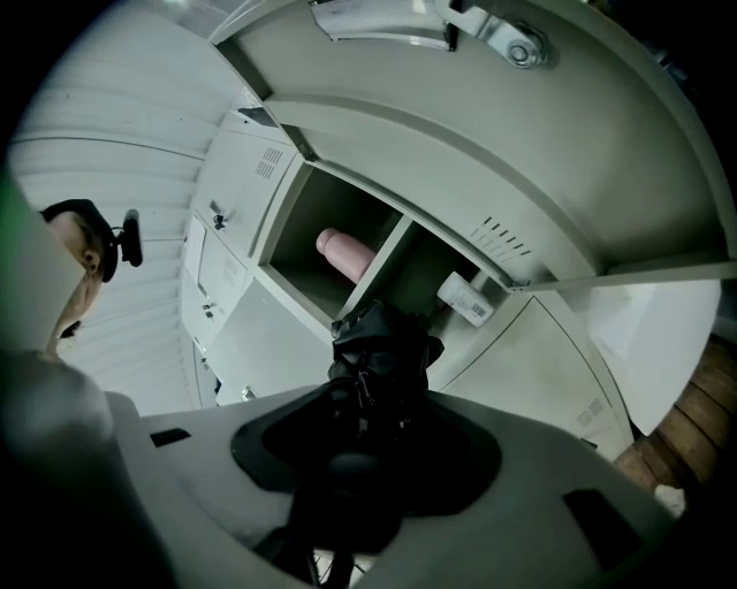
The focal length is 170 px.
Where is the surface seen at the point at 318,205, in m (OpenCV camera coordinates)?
(-0.130, -0.237, 0.408)

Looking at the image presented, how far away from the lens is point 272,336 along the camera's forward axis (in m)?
0.338

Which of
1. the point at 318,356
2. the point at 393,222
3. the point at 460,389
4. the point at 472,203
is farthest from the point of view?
the point at 393,222

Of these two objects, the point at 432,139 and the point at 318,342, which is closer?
the point at 432,139

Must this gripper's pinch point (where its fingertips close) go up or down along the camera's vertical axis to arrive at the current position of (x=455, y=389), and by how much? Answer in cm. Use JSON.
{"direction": "down", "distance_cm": 10.5}

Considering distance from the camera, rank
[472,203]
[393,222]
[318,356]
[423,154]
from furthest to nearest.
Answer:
1. [393,222]
2. [318,356]
3. [472,203]
4. [423,154]

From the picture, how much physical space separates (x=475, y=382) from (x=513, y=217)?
9.88 inches

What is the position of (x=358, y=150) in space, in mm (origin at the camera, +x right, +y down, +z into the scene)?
(-13, -183, 177)

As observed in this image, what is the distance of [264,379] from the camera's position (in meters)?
0.324

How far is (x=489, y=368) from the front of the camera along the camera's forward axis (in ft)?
0.769

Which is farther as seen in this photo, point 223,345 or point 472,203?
point 223,345

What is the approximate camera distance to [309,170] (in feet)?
0.954

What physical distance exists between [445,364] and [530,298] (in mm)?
168

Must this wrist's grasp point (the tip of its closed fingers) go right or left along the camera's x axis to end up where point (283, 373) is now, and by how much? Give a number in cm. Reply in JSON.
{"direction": "left", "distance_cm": 17.0}

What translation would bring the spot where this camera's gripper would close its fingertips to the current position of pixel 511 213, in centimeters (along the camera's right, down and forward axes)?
(13.1, -12.6, 1.0)

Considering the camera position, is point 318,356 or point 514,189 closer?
point 514,189

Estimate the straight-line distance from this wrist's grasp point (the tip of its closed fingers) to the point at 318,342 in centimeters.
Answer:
24.6

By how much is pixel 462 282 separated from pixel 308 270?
1.461 ft

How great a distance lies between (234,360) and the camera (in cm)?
33.4

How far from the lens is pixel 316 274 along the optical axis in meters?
0.548

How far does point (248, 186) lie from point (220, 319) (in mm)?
407

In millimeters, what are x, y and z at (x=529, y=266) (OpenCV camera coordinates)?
(187, -36, 159)

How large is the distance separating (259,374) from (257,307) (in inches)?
5.84

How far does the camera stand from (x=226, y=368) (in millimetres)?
332

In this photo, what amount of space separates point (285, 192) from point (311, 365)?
1.146 ft

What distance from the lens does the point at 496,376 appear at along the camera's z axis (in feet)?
0.759

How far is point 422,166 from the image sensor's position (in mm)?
143
